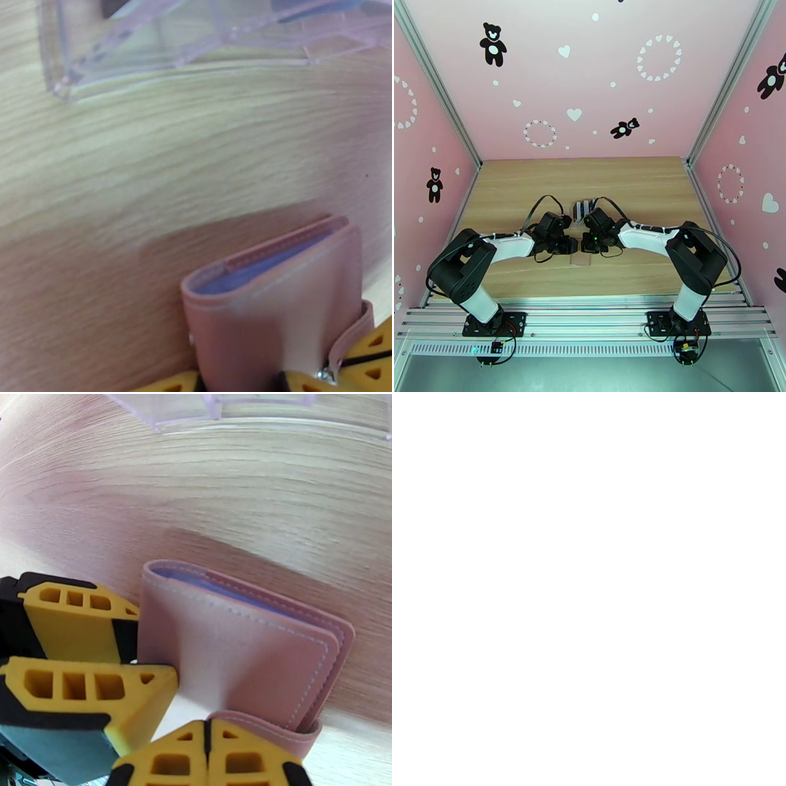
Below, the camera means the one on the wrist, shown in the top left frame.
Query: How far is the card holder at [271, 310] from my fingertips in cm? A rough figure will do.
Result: about 3 centimeters
